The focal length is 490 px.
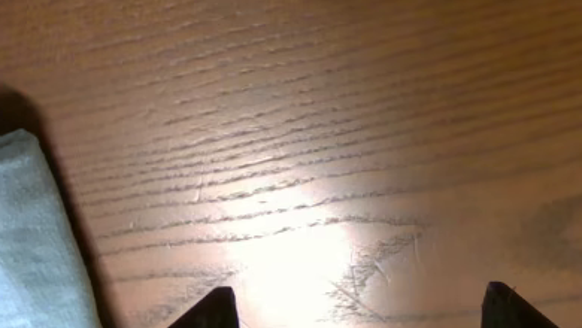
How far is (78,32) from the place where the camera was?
0.607ft

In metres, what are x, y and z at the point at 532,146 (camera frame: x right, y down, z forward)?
(0.101, -0.007, 0.191)

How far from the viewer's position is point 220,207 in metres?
0.209

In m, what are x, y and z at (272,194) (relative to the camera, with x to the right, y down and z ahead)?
(-0.007, 0.013, 0.205)

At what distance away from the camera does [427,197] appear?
0.663ft

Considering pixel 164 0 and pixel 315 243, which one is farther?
pixel 315 243

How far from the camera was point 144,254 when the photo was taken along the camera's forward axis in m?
0.219

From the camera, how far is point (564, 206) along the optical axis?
0.200 metres

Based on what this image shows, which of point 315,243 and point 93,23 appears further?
point 315,243

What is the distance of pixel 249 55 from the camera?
0.184 m

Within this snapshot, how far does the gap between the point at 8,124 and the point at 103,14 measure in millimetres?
59

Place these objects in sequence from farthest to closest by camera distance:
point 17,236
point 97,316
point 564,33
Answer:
point 97,316 > point 17,236 > point 564,33

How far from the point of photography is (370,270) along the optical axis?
0.711 ft

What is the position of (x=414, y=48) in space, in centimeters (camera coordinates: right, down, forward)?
(4.7, -4.4, 17.9)

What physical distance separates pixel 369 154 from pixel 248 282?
0.080 metres

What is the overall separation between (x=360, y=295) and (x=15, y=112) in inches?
6.28

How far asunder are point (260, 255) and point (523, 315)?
0.151 meters

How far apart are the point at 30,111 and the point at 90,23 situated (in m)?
0.043

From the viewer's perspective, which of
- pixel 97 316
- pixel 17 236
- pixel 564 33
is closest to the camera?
pixel 564 33

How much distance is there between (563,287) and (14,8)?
0.837 ft

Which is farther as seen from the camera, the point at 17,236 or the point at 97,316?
the point at 97,316

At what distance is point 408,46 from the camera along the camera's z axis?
0.179m

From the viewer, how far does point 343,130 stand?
0.193m
